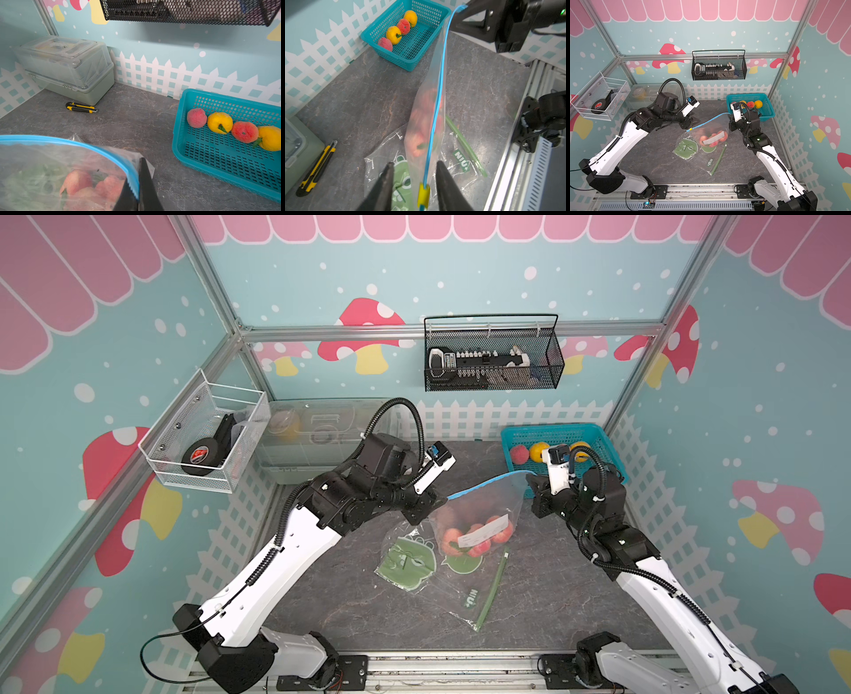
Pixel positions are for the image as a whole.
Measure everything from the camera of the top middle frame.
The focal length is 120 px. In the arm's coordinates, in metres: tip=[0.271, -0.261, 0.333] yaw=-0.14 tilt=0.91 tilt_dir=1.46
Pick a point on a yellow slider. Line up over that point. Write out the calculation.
Yellow slider: pixel (423, 195)
Spot straight below the gripper: (418, 163)
Gap right in the picture ~ 0.007 m
Gap up in the picture ~ -0.016 m
Picture right, in the arm's axes = (cos(yaw), sin(yaw)) = (cos(-0.14), sin(-0.14)) = (0.990, -0.140)
Picture up, in the arm's axes = (-sin(yaw), cos(yaw)) = (0.140, 0.990)
Move = gap right * picture right + gap up * picture up = 0.007 * (0.990, -0.140) + (-0.016) * (0.140, 0.990) = (0.005, -0.017) m
New position = tip + move = (0.271, -0.261) + (0.005, -0.017) = (0.276, -0.278) m
Distance to move = sqrt(0.005**2 + (-0.017)**2) = 0.018 m
Lined up before the move (within 0.02 m)? 0.018 < 0.02, so yes
